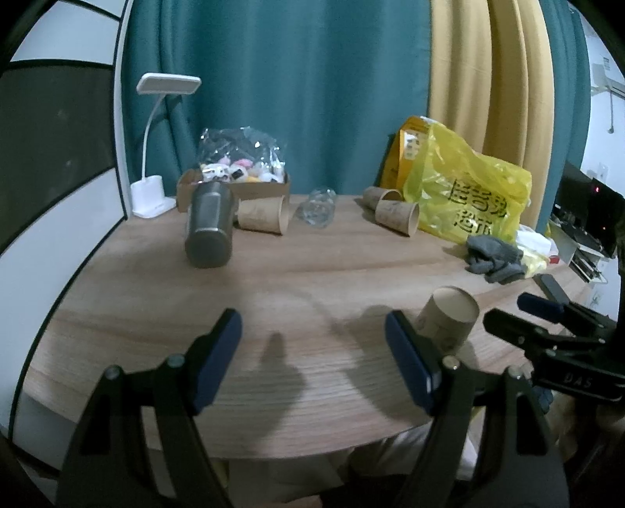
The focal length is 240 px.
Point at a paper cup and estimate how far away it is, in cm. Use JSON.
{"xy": [400, 215], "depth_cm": 45.6}
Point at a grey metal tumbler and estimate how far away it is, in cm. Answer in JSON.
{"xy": [211, 208], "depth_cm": 33.2}
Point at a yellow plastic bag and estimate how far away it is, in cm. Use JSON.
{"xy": [465, 193], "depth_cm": 46.2}
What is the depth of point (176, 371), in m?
0.066
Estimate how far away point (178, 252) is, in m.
0.355
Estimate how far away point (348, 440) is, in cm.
15.3
